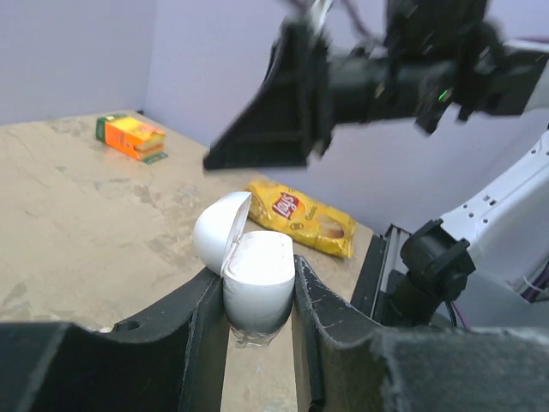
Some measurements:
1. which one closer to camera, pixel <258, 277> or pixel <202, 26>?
Pixel <258, 277>.
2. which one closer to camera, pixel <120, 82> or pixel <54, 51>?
Pixel <54, 51>.
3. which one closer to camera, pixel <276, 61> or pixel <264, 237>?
Pixel <264, 237>.
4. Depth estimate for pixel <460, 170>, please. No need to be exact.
685 mm.
